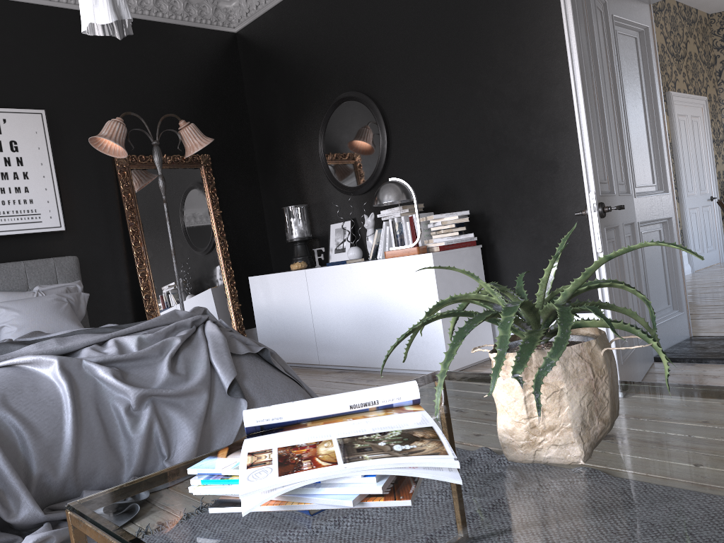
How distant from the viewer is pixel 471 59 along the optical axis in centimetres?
465

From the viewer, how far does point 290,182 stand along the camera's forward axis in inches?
256

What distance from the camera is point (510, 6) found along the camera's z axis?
4353 millimetres

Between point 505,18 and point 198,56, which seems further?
point 198,56

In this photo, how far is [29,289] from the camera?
5.15 meters

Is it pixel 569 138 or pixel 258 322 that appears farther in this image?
pixel 258 322

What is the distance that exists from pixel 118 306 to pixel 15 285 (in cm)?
92

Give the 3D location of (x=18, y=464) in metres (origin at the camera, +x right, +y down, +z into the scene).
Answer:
(-1.45, 0.76, 2.64)

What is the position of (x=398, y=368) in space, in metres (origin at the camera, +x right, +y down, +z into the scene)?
(0.28, 0.64, 4.75)

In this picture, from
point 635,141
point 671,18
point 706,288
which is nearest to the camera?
point 635,141

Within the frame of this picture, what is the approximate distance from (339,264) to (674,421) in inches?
159

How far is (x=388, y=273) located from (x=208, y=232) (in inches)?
96.9

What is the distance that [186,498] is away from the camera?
1.13m

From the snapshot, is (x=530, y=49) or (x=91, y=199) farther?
(x=91, y=199)

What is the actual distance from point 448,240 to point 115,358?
2487 millimetres

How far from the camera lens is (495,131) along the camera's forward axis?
4.59 meters

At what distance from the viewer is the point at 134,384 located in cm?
307

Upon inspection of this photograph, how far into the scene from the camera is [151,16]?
20.2 feet

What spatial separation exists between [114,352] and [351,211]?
3.09 m

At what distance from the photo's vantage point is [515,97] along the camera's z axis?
14.5ft

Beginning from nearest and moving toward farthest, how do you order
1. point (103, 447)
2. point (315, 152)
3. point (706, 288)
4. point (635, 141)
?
point (103, 447) → point (635, 141) → point (315, 152) → point (706, 288)

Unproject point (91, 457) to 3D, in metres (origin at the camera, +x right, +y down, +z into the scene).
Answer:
(-1.21, 0.78, 2.80)

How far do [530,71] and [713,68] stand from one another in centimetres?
741
